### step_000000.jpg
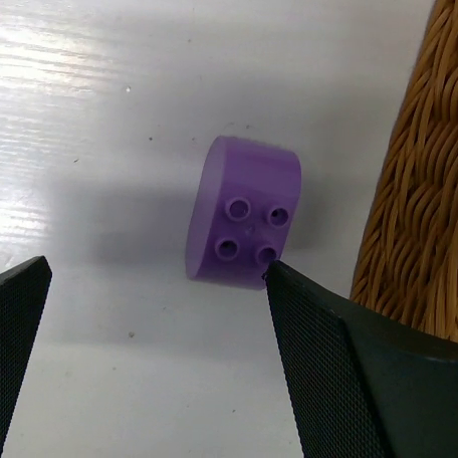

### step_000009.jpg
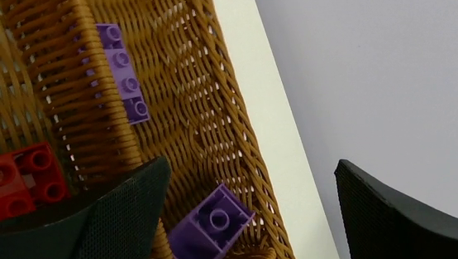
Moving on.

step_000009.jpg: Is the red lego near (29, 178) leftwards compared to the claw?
Yes
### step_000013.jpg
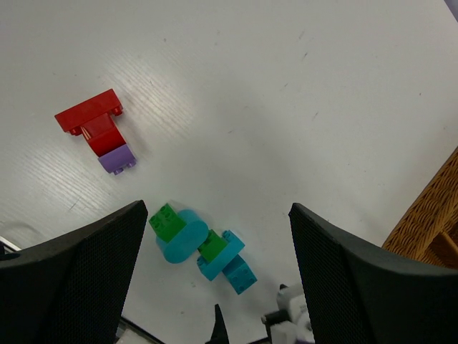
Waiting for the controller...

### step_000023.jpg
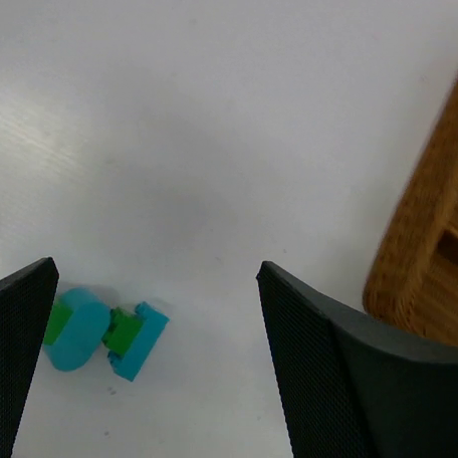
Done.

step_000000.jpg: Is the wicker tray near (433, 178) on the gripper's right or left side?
Right
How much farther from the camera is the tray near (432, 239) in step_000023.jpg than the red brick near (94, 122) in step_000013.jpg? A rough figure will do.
11 cm
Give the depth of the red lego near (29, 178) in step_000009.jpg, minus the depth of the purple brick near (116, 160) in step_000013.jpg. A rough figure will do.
-14 cm
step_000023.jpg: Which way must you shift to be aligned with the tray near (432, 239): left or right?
Right
